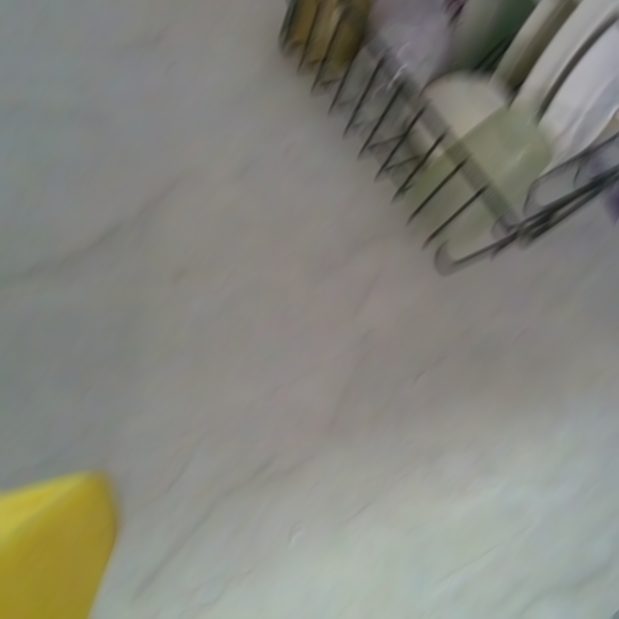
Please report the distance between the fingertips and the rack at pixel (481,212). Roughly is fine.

roughly 380mm

